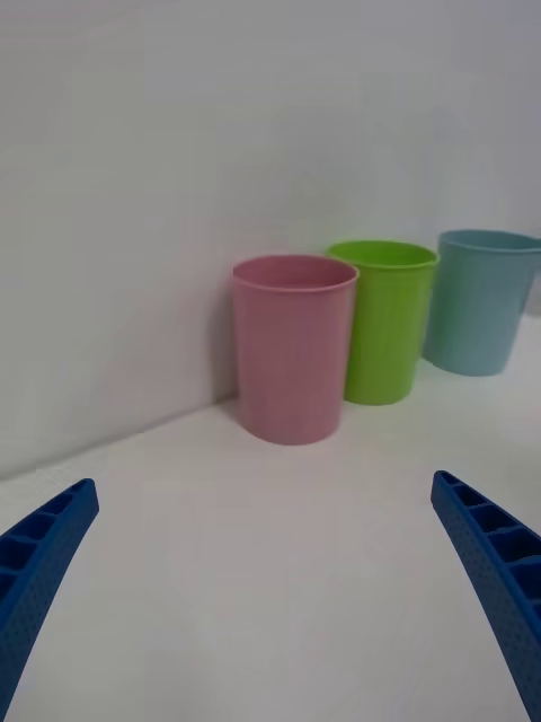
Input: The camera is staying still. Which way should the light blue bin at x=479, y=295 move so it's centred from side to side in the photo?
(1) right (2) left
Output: 2
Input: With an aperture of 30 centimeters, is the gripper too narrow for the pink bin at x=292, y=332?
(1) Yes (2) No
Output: 2
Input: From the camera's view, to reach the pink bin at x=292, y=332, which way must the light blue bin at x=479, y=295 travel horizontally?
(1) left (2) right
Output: 1
